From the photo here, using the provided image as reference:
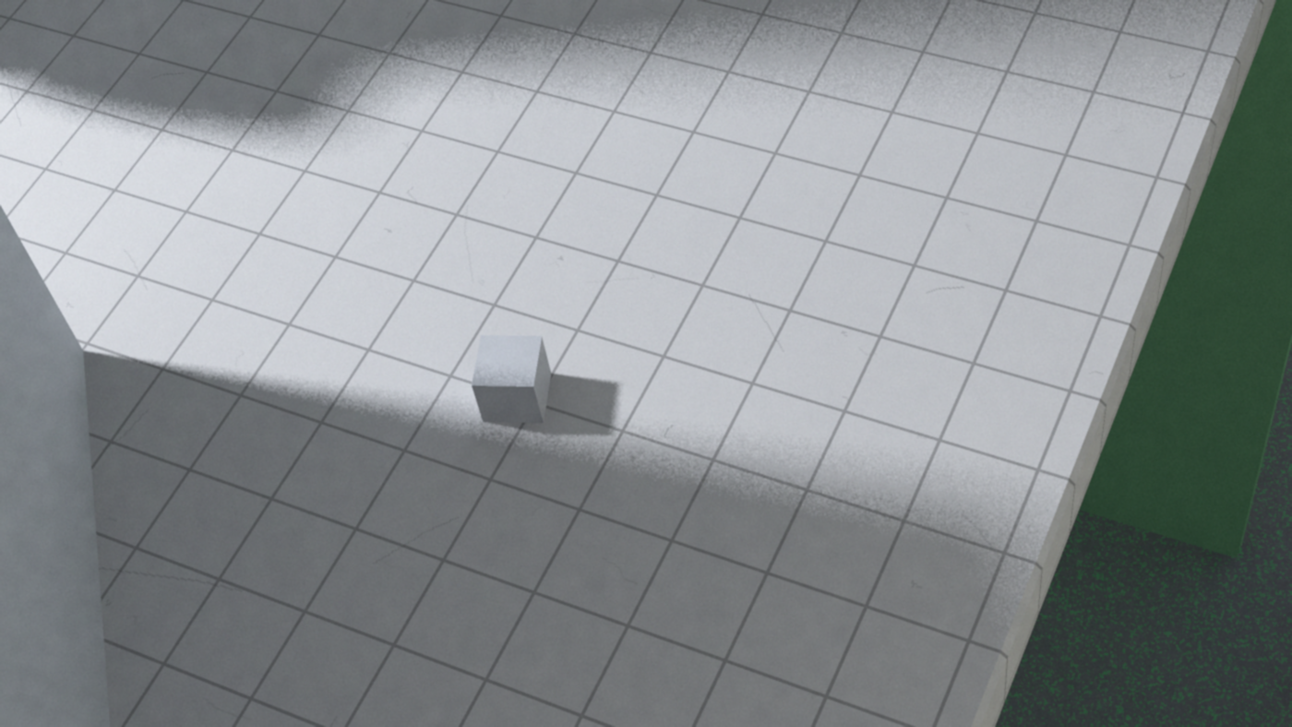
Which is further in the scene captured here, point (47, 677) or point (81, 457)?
point (81, 457)

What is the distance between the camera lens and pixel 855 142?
64.5 cm

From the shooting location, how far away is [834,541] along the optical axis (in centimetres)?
55.5

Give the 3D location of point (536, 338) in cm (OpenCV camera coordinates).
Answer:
(-3.3, -0.8, 58.7)

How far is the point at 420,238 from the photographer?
641 millimetres

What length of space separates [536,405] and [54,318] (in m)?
0.152

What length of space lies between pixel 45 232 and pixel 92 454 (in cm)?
9.9

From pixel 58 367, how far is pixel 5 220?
48 mm

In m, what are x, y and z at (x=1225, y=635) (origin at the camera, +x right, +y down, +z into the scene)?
(0.462, 0.217, 1.565)

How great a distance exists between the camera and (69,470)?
57.4 centimetres

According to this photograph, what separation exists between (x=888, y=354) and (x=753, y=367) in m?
0.041

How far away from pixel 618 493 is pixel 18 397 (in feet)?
0.558

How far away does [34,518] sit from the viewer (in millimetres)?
524

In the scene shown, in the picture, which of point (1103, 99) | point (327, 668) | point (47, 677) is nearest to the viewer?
point (47, 677)

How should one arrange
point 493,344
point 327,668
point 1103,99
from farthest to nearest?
point 1103,99
point 493,344
point 327,668

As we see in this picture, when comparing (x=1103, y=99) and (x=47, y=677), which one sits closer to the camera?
(x=47, y=677)

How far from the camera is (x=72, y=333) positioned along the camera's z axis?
2.035 ft

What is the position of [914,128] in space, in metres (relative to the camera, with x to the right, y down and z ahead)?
(0.088, -0.077, 0.645)

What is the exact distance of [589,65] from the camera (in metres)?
0.680

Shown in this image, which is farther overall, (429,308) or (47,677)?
(429,308)

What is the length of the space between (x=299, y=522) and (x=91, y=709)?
0.270ft

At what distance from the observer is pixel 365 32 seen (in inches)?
27.68

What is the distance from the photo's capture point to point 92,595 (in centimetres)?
56.3
